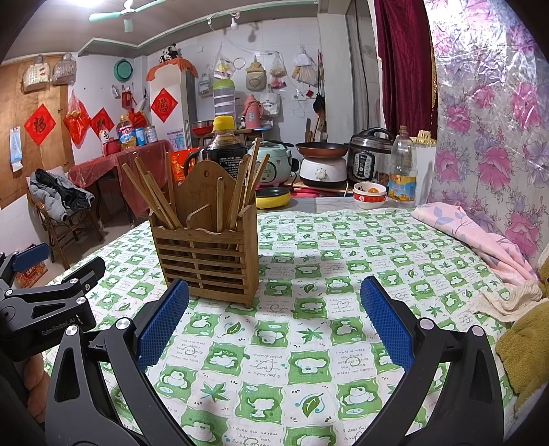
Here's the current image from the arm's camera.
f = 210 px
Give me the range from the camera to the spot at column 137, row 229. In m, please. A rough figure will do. 0.59 meters
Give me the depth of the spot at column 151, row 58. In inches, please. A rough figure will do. 80 inches
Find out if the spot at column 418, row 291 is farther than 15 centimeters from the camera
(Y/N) Y
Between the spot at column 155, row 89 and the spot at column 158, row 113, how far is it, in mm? 337 millimeters
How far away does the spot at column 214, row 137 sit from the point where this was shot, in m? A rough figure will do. 0.32 meters
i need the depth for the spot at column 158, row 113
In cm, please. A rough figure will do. 209 centimeters
